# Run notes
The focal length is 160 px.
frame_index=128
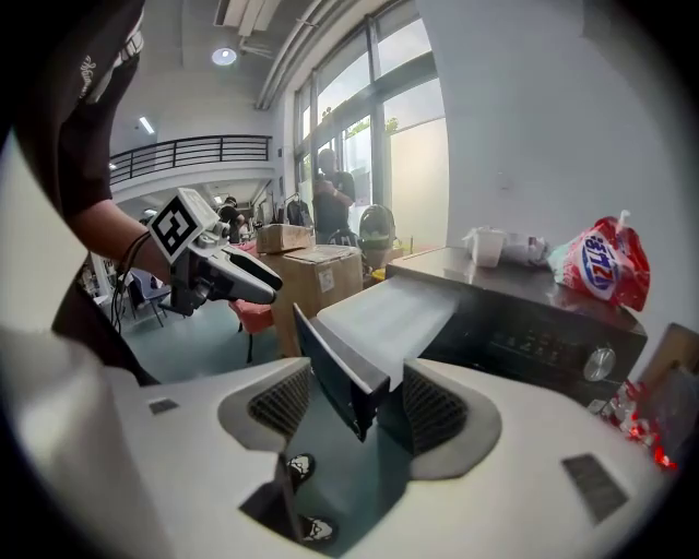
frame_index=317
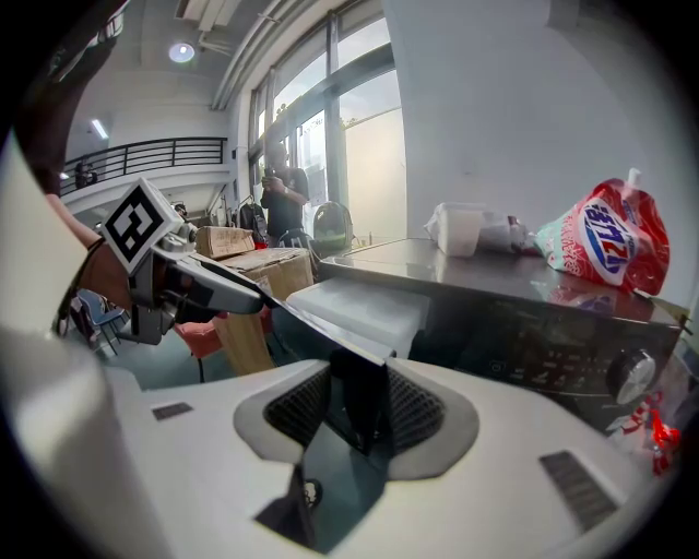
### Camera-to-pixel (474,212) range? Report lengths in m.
0.23 meters

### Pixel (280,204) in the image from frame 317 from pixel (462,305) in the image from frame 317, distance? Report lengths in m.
1.64 meters

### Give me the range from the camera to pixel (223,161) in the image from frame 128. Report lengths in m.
2.78 meters

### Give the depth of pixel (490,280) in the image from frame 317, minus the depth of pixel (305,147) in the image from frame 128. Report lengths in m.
-2.66 meters

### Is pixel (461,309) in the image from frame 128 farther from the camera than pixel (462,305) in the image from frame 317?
yes

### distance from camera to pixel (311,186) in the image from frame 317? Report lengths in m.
1.88 meters

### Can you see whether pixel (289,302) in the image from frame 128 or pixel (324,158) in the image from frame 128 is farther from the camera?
pixel (324,158) in the image from frame 128

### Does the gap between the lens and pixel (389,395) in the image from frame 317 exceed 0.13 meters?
no

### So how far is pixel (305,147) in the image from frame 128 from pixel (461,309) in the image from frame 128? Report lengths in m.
3.95 meters

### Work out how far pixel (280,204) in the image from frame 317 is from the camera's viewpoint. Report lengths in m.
1.38 meters

